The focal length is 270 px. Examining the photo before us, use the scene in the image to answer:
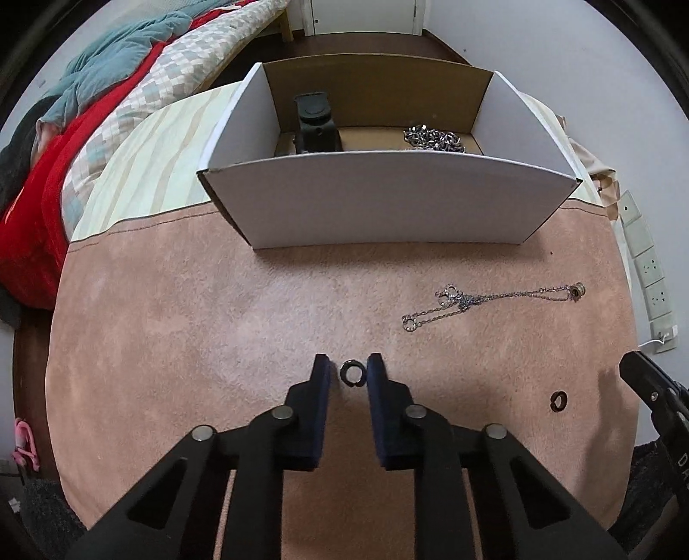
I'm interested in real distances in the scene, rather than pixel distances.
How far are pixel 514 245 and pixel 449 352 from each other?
0.087 metres

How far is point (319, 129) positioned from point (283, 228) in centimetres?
5.7

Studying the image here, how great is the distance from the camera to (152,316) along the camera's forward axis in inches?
5.44

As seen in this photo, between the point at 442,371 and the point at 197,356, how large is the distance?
0.134 metres

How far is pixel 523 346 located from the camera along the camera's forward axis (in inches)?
4.97

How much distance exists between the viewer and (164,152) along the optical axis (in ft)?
0.638

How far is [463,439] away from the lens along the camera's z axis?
69 mm

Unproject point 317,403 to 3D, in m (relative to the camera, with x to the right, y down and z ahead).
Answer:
(-0.010, 0.039, 0.087)

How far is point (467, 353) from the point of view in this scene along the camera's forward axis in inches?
5.01

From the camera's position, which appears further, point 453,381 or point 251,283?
point 251,283

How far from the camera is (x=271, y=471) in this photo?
0.177 ft

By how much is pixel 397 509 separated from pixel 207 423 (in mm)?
111

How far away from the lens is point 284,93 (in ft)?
0.490

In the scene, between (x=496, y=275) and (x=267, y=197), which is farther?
(x=496, y=275)

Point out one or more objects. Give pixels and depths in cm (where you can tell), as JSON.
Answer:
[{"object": "chunky chain", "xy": [433, 139]}, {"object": "black watch", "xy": [315, 121], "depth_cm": 11.7}, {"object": "thin silver necklace", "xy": [471, 300]}, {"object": "white cardboard box", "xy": [388, 207], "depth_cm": 11.7}, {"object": "dark ring", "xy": [352, 374]}]

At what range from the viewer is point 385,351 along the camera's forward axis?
0.130 metres

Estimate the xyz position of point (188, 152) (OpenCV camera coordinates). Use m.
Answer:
(-0.147, -0.130, 0.189)

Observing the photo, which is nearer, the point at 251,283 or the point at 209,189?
the point at 209,189
